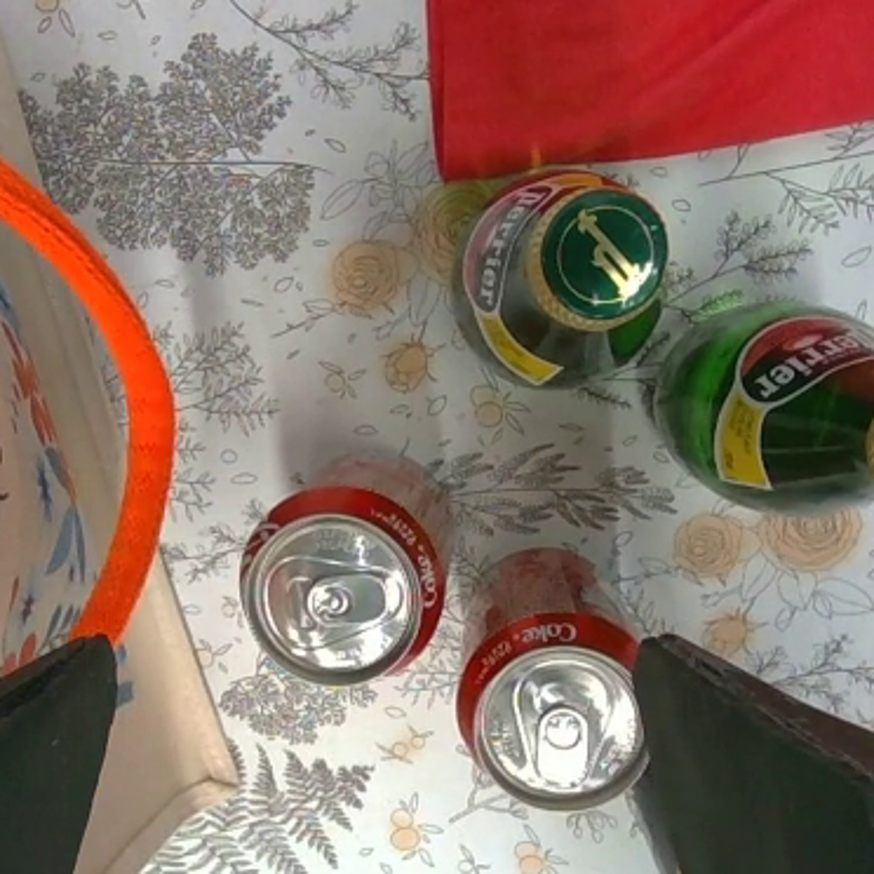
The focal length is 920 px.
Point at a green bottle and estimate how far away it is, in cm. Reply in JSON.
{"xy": [785, 402], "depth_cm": 23.7}
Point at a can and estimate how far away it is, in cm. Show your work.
Location: (348, 560)
Edge pixels: (245, 555), (445, 581)
Span in the image = √((445 - 245)² + (581 - 555)²) = 202 px
Actual span ≈ 6.2 cm
Distance from the camera = focal length × actual span / span in the image = 920 × 6.2 / 202 = 28.2 cm
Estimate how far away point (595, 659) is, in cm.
27.4
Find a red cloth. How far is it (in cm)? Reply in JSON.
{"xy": [567, 62], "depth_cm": 33.3}
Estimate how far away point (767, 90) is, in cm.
32.9
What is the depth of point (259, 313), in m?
0.377
